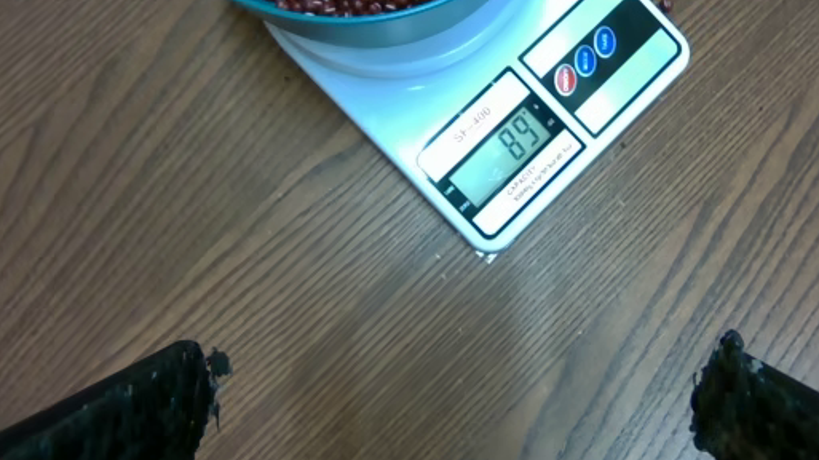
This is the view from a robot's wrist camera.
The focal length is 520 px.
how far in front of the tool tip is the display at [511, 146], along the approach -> about 167mm
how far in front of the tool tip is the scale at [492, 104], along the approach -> about 176mm
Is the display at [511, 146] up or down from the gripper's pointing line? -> down
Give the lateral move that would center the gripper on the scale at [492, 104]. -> right 14mm
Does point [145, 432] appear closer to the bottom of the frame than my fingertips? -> yep
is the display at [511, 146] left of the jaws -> nope
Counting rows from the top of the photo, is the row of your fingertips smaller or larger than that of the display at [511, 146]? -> larger
